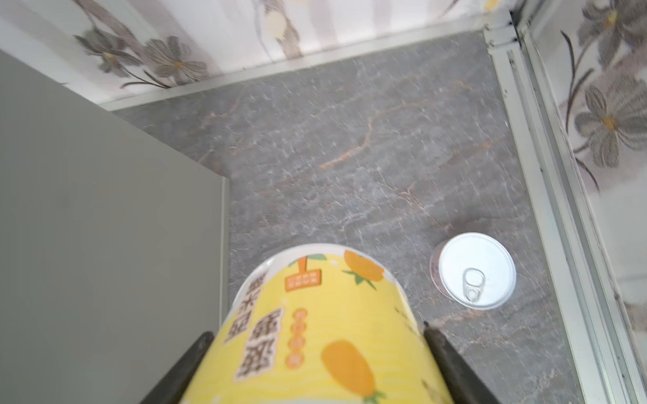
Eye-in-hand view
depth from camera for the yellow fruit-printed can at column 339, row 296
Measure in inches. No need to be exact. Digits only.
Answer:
3
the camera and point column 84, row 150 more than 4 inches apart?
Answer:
Yes.
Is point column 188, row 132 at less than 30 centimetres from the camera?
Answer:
No.
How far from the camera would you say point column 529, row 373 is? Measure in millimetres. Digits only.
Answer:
319
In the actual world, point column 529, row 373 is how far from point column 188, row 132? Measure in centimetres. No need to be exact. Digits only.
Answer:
60
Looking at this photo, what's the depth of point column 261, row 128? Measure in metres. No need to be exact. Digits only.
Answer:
0.46
